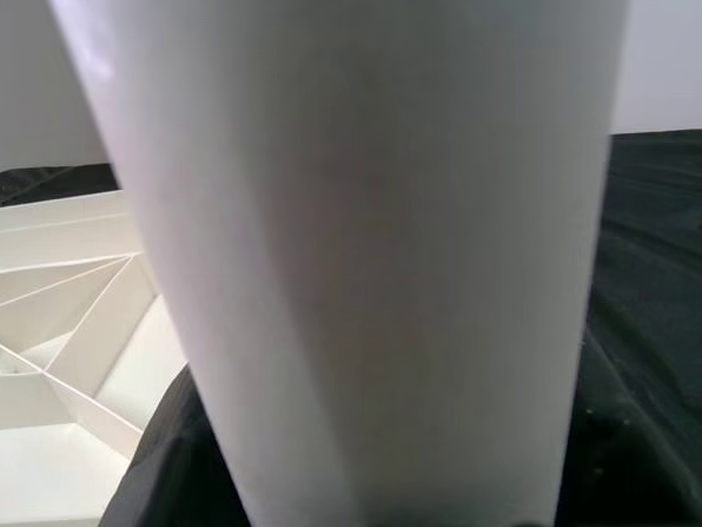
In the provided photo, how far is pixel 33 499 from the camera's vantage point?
0.200 metres

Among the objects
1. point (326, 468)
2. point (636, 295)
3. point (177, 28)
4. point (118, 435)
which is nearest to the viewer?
point (177, 28)

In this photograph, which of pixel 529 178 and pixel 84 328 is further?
pixel 84 328

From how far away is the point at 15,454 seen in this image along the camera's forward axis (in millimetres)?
221

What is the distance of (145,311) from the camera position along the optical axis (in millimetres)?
315

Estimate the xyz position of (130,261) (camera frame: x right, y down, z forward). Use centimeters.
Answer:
(-15.1, -0.2, 32.1)

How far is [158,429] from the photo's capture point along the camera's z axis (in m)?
0.066

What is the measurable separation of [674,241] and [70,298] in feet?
1.512

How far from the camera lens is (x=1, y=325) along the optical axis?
0.962ft

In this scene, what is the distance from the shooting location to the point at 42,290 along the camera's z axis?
0.307m

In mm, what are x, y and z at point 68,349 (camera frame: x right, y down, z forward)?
(-151, 46, 251)

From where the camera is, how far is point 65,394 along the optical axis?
234mm

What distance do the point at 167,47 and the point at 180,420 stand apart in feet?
0.157

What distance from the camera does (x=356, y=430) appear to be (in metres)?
0.059

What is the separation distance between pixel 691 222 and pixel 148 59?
487 mm

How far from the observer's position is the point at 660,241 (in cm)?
39.3

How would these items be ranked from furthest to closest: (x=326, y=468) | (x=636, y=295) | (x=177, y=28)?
1. (x=636, y=295)
2. (x=326, y=468)
3. (x=177, y=28)

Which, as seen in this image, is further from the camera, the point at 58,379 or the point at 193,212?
the point at 58,379

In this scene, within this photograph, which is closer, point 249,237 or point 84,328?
point 249,237

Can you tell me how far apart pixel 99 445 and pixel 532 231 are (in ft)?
0.796

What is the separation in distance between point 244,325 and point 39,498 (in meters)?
0.211

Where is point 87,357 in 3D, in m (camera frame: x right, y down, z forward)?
(-0.146, 0.052, 0.260)
